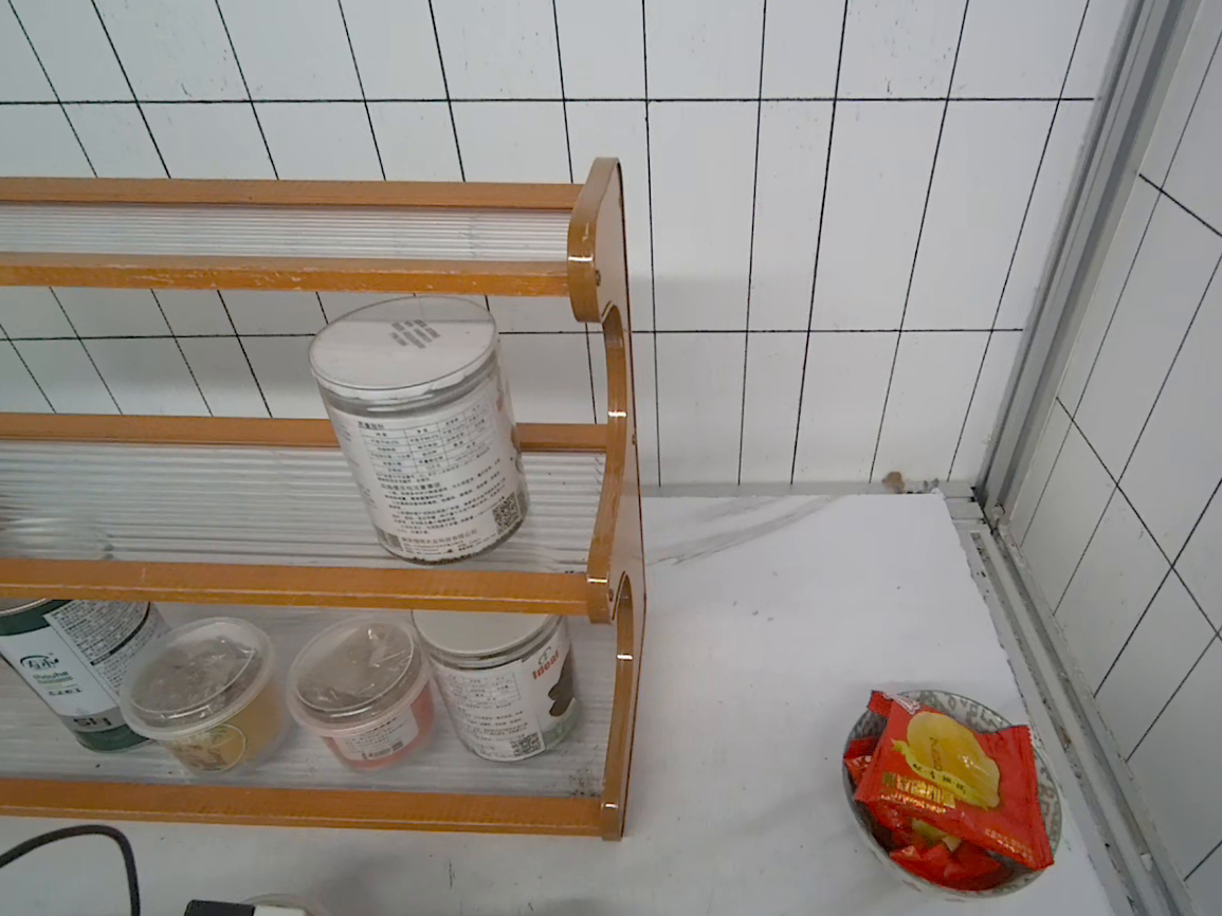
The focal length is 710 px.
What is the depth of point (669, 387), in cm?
63.2
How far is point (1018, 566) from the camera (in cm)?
65.6
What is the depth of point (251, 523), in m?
0.402
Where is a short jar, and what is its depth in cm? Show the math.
Pixel: (402, 361)
Edge pixels: (345, 455), (509, 401)
Size in pixels = √((509 − 345)² + (455 − 401)²) = 173 px
Physical size ≈ 7.8 cm
Distance = focal length × physical size / size in pixels = 710 × 7.8 / 173 = 32.0 cm
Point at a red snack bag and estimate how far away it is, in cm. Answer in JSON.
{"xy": [952, 775], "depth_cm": 38.6}
